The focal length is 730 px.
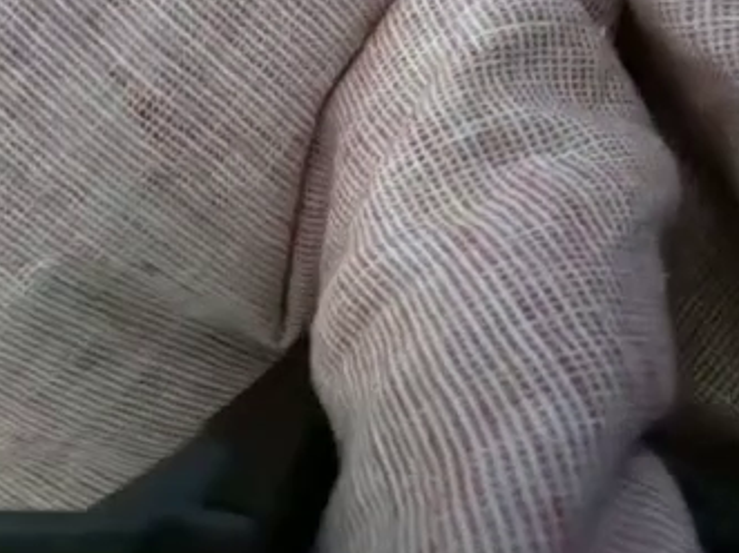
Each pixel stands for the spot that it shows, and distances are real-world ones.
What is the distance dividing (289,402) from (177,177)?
0.037 m

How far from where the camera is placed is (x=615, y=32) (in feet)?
0.301

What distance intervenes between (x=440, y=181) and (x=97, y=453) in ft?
0.244

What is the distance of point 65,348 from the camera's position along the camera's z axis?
0.108 metres

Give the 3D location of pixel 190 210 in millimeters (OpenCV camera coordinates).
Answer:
(-25, -9, 98)

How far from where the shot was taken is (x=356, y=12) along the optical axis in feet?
0.305

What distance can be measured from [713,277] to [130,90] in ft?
0.278

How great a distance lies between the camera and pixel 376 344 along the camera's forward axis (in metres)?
0.069

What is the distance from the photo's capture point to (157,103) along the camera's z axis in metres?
0.096

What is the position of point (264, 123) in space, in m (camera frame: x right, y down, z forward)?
(-0.014, -0.020, 0.095)

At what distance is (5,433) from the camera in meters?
0.115

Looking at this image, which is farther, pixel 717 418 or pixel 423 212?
pixel 717 418

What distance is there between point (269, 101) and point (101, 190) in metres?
0.027

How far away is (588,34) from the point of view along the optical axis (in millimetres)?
83

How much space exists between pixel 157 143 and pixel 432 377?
0.178 ft

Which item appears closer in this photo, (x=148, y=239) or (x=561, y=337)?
(x=561, y=337)

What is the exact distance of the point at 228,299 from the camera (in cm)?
10.2

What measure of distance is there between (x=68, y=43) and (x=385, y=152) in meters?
0.050

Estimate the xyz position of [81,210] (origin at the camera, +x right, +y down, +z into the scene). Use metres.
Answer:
(-0.041, -0.009, 0.100)

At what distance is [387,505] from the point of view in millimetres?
63
